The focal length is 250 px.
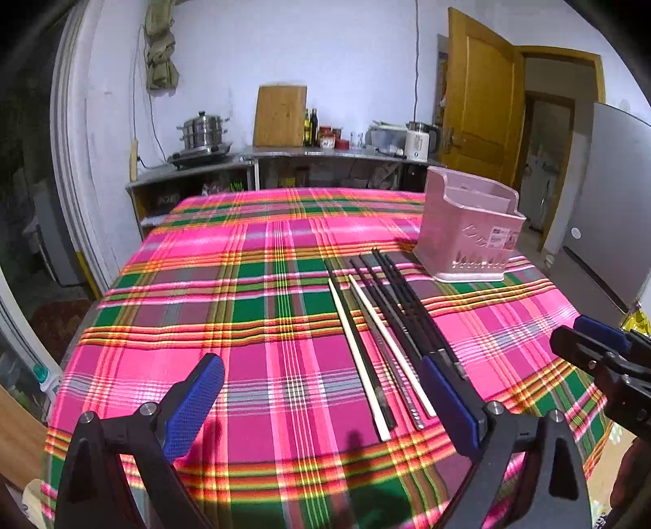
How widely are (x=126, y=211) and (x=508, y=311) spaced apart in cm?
158.7

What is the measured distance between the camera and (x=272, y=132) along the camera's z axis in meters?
1.38

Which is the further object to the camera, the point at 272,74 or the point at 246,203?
the point at 272,74

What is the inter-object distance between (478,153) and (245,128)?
1.62 m

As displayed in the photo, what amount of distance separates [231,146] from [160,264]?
1.47 m

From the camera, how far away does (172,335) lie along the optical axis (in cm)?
22.4

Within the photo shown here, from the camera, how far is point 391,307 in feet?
0.90

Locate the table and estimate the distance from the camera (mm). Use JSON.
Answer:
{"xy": [228, 285], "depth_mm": 294}

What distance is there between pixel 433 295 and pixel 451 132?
60.41 inches

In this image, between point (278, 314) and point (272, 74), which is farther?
point (272, 74)

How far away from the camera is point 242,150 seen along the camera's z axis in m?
1.30

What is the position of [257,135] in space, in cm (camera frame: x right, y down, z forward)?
(-42.6, -97.6, 138.8)

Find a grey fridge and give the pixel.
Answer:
(610, 195)

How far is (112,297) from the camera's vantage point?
0.26 m

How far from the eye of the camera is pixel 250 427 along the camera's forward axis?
162 millimetres

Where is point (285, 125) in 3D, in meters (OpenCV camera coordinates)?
(-0.243, -1.024, 1.356)

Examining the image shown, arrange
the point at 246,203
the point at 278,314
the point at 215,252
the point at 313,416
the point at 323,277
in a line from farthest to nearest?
the point at 246,203, the point at 215,252, the point at 323,277, the point at 278,314, the point at 313,416

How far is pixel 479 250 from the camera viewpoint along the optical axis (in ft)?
0.98

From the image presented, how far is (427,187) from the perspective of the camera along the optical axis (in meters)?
0.33

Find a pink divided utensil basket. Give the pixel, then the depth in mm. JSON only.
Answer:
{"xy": [468, 232], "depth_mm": 281}
